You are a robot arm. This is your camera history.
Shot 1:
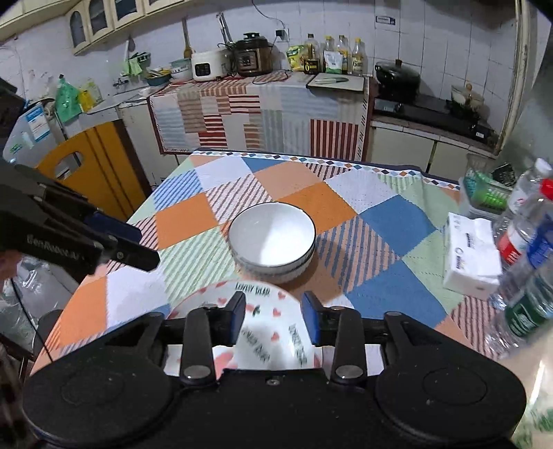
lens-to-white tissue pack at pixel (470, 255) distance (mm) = 306
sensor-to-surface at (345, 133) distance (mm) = 1180
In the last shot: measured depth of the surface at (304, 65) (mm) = 1232
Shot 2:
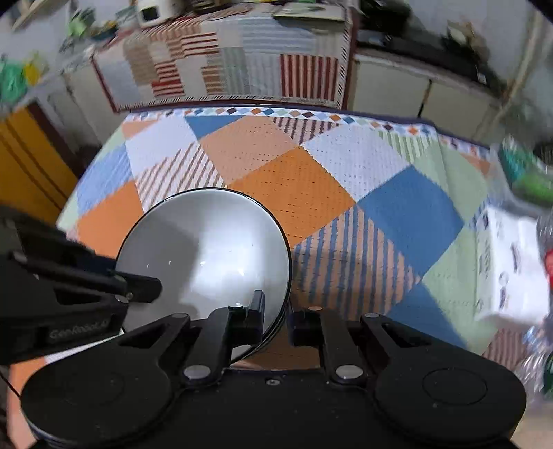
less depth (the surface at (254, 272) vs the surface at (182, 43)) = surface at (254, 272)
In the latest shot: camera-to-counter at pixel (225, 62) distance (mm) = 932
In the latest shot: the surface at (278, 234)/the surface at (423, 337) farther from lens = surface at (278, 234)
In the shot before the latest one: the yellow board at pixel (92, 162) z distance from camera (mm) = 561
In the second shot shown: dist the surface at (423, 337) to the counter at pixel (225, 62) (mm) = 1220
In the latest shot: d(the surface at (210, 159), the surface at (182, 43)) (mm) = 958
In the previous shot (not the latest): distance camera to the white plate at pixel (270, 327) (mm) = 308
